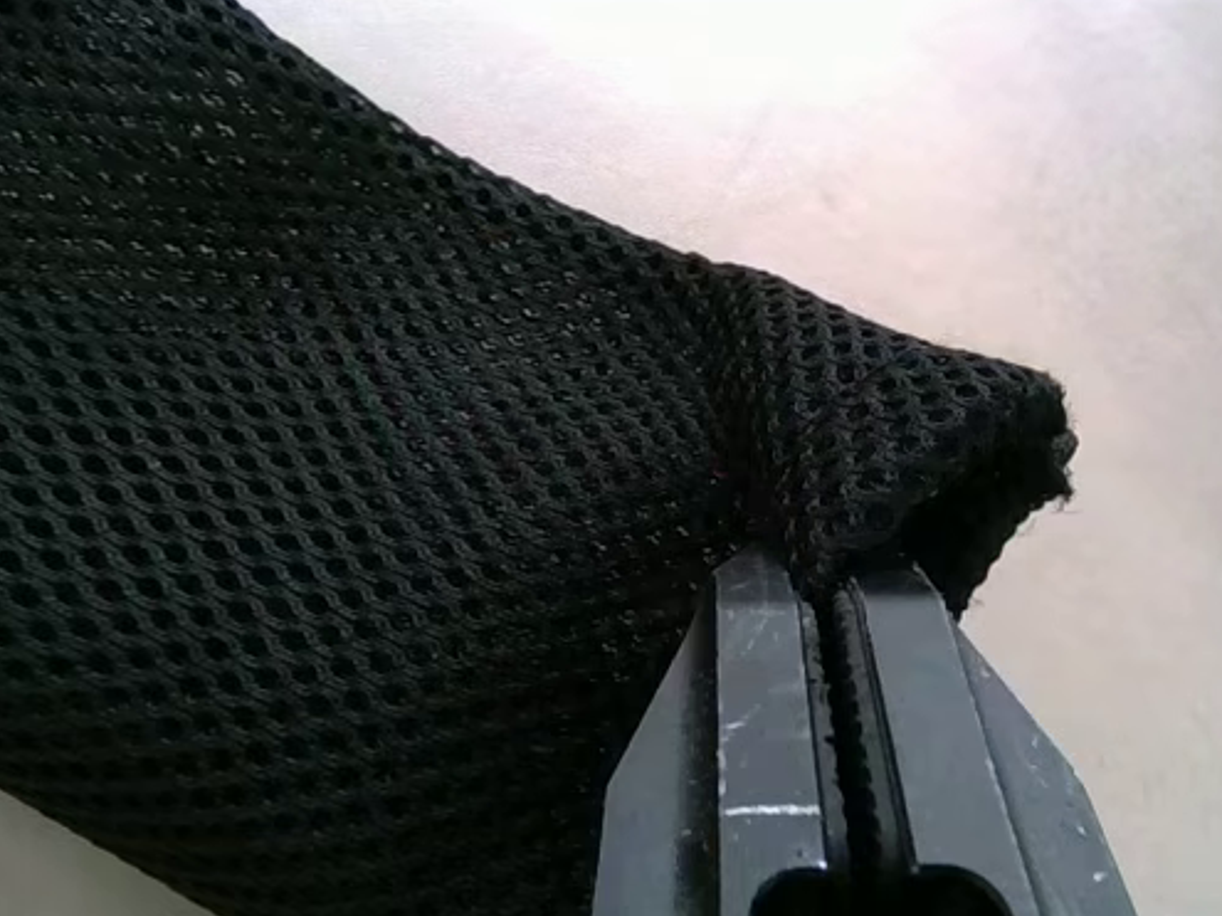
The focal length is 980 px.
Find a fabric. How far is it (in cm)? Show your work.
Pixel: (344, 465)
Edges: (157, 875), (517, 186)
Apparent span = √((517 - 157)² + (875 - 186)²) = 777 px
Real span ≈ 8.1 cm
Distance = focal length × real span / apparent span = 980 × 8.1 / 777 = 10.2 cm
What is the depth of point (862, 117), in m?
0.185
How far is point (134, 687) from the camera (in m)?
0.084
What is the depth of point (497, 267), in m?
0.113
